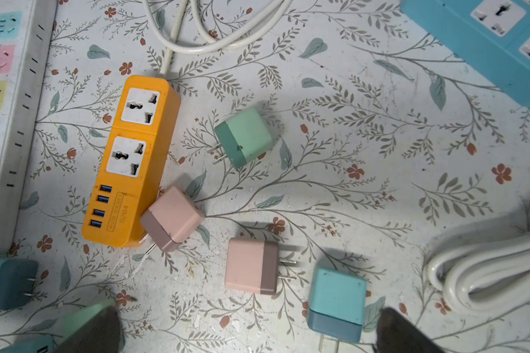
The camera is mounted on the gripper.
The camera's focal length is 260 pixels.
1. What's the approach distance from the fingertips to the pink cube-shaped plastic plug at (252, 270) in cm? No need to be exact. Digits only.
10
